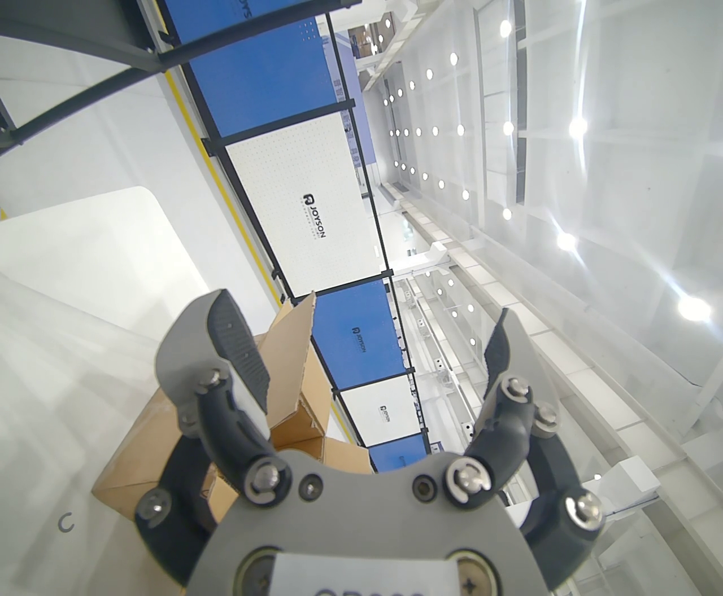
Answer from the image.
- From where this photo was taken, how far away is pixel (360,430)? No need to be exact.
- 13 feet
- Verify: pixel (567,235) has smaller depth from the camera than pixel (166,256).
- no
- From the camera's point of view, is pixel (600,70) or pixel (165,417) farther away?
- pixel (600,70)
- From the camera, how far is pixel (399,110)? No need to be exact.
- 39 feet
